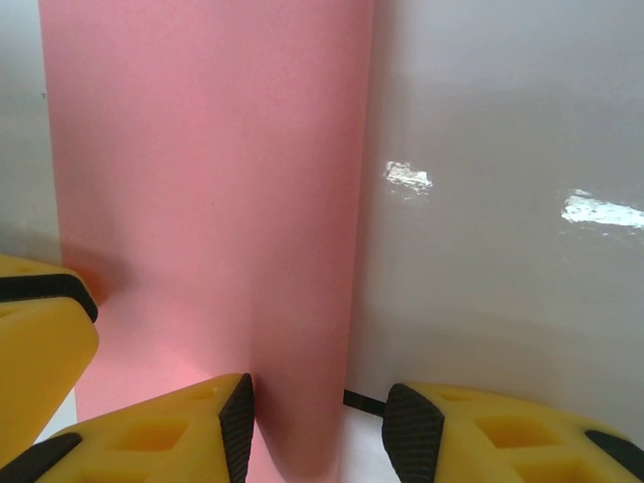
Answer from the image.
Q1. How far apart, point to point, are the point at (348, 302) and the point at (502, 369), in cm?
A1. 3.2 cm.

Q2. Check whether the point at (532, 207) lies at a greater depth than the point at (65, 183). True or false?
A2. False.

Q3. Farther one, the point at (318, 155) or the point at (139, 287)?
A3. The point at (139, 287).

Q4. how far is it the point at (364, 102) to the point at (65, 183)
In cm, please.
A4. 8.0 cm.

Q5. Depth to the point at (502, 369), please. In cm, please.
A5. 7.4 cm.

